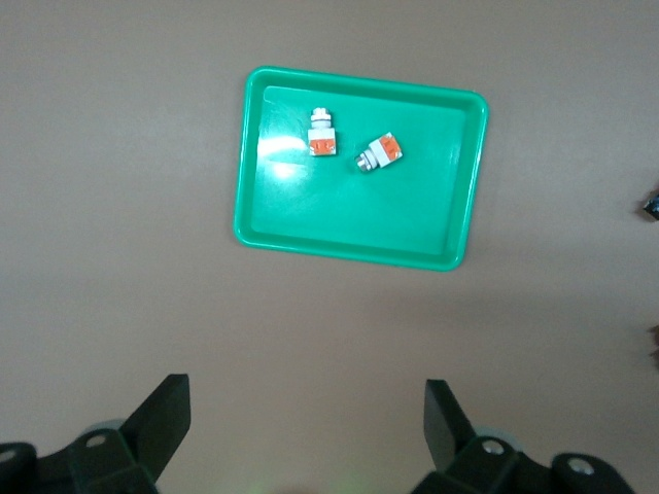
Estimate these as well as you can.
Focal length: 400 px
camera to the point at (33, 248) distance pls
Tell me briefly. Close to 0.614 metres.
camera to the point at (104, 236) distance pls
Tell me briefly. Close to 0.609 metres.
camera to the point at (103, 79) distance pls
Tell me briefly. Close to 0.572 metres.
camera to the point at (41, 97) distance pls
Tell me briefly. Close to 0.577 metres.
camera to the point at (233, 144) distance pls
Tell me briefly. Close to 0.584 metres.
